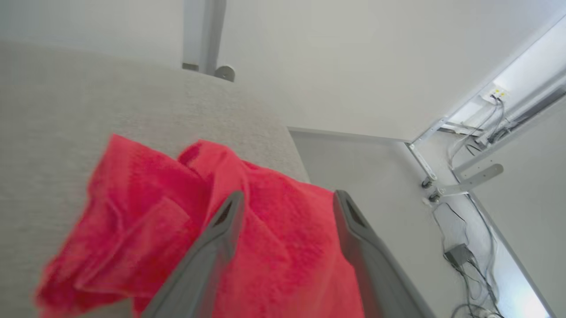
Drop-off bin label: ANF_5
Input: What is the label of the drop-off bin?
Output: The drop-off bin is labelled ANF_5.
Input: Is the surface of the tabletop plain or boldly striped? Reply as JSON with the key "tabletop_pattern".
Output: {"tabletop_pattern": "plain"}
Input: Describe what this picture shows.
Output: A crumpled red cloth lies on a greyish table between two dark gripper fingers, with cables and metal framework off to the right.
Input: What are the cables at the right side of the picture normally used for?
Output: Carrying power or data
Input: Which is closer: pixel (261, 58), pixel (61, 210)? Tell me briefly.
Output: It's pixel (61, 210).
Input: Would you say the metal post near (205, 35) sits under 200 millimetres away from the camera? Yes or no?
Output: no
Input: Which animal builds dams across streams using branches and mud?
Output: Beavers build dams across streams using branches and mud.
